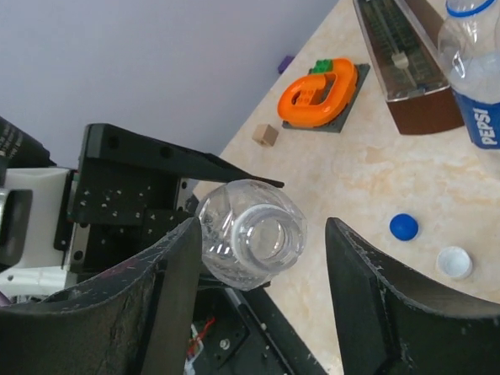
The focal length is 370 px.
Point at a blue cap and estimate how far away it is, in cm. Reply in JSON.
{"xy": [403, 223], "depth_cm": 41.4}
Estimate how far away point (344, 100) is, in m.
0.564
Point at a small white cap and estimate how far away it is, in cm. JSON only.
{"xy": [453, 257], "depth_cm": 37.0}
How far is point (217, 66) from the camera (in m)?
0.741
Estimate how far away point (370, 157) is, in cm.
50.6
